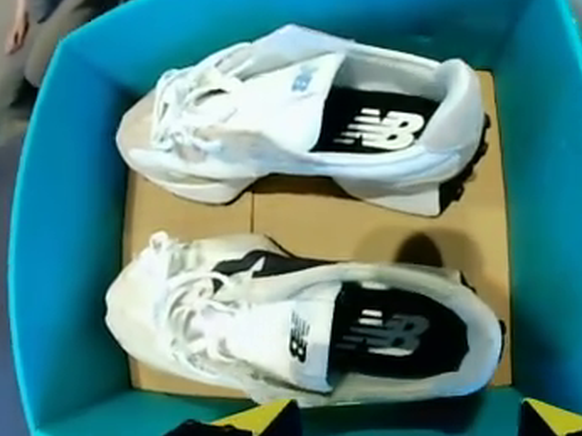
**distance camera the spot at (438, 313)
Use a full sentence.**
In camera coordinates, the spot at (438, 313) has a depth of 20.5 cm.

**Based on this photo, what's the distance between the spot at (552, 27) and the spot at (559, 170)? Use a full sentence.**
The segment joining the spot at (552, 27) and the spot at (559, 170) has a length of 9.4 cm.

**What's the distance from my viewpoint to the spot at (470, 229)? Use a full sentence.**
From the viewpoint of this photo, the spot at (470, 229) is 25.1 cm away.

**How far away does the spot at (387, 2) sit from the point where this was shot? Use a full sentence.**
The z-distance from the camera to the spot at (387, 2) is 21.4 cm.

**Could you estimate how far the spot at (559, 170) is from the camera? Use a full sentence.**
The spot at (559, 170) is at a depth of 16.0 cm.

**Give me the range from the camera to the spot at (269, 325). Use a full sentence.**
Seen from the camera, the spot at (269, 325) lies at a depth of 17.8 cm.

